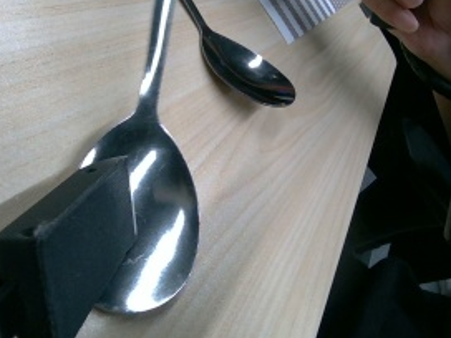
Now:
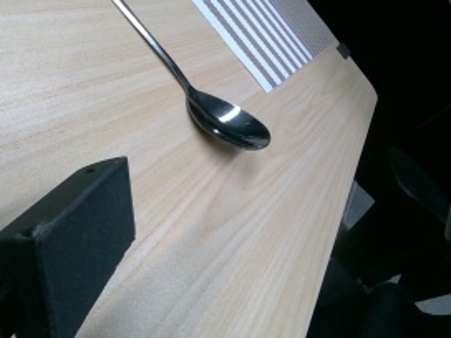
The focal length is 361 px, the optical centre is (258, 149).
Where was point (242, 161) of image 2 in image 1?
[260, 119]
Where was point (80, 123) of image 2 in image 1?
[70, 55]
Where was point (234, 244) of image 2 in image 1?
[249, 215]
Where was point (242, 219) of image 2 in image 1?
[258, 186]
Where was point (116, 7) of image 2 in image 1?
out of view
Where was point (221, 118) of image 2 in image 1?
[240, 66]
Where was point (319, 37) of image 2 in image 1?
out of view
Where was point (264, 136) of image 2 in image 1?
[289, 92]
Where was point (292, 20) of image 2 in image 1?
out of view
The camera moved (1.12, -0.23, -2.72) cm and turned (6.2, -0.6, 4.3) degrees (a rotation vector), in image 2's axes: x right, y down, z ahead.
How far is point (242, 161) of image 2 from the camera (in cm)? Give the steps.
In image 1: (260, 119)
Lens distortion: small
Without the rotation = (260, 119) rotated by (-6.2, 0.6, -4.3) degrees = (263, 158)
Shift in x = 263 - 242 = 21 px
Pixels from centre = 263 - 258 = 5 px
Depth = (focal length * move right - pixels from centre * move ahead) / shift = (361 * 1.12 - 5 * (-2.72)) / 21 = (404.32 - (-13.6)) / 21 = 417.92 / 21 = 19.9 cm
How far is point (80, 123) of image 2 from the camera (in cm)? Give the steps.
In image 1: (70, 55)
Lens distortion: small
Without the rotation = (70, 55) rotated by (-6.2, 0.6, -4.3) degrees = (74, 110)
Shift in y = 110 - 123 = -13 px
Pixels from centre = 110 - 149 = -39 px
Depth = (focal length * move down - pixels from centre * move ahead) / shift = (361 * (-0.23) - (-39) * (-2.72)) / (-13) = (-83.03 - 106.08) / (-13) = -189.11 / (-13) = 14.5 cm
